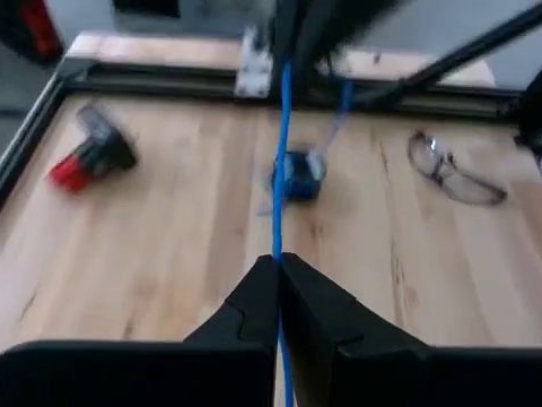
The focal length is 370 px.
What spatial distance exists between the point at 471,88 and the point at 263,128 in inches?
12.93

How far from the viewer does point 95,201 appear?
1.444ft

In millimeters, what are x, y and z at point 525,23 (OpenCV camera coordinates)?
(295, -210, 452)

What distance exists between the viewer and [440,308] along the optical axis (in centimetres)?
40.4

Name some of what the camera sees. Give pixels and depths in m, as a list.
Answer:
- small dark spool (299,175): 0.450 m

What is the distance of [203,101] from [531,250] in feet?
1.554

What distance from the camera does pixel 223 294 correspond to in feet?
1.280

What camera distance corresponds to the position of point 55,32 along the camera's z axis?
1786 millimetres

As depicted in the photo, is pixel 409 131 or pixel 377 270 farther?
pixel 409 131

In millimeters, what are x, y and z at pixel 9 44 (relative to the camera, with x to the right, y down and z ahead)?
(-1391, -847, 1820)

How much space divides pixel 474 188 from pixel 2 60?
7.202 feet

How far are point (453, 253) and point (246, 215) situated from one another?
24.6cm

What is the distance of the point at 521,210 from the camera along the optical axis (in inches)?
19.14

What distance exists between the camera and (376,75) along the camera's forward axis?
0.600 m

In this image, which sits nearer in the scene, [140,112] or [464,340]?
[464,340]

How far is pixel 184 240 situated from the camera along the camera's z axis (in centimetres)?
42.2

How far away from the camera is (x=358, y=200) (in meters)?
0.476
